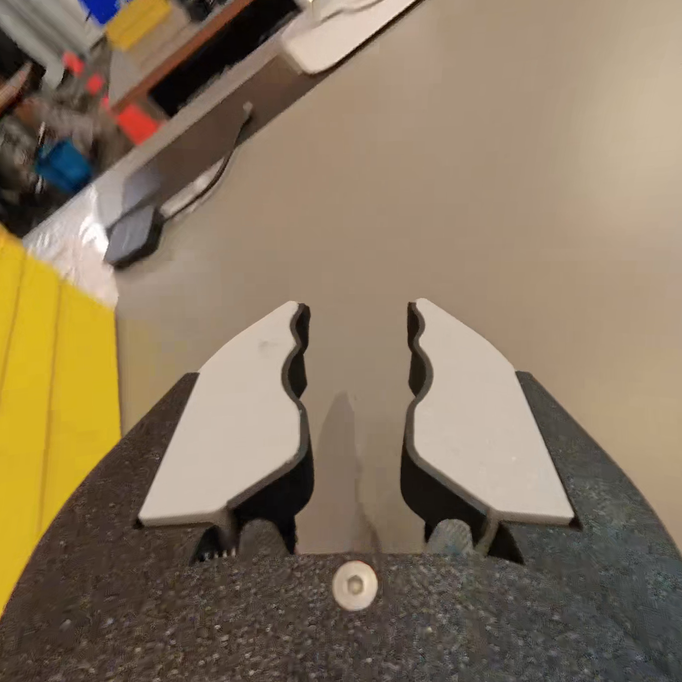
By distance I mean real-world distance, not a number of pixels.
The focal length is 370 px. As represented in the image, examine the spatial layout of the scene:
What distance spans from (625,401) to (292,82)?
0.420 m

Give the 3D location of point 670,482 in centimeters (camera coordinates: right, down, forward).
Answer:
(11.2, 4.8, 12.2)

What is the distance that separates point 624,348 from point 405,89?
10.16 inches

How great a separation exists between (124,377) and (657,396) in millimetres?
328

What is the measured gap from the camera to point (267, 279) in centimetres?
26.8

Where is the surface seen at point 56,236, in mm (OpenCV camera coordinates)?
(-374, -140, 506)

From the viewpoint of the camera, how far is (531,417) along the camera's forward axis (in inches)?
3.10

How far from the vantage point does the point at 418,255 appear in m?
0.214

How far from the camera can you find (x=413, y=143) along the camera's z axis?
0.846 feet

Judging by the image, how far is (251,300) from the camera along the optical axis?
0.875 ft

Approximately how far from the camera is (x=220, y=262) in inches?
12.00

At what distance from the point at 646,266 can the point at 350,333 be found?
0.142m

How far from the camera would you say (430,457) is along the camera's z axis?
0.071 metres

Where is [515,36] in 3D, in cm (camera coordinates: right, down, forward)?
(12.5, -21.9, 25.5)

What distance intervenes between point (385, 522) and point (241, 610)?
12.5cm

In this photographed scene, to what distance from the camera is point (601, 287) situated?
15.8 cm

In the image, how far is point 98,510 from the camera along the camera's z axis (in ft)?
0.214

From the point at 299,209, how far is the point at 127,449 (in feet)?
0.799
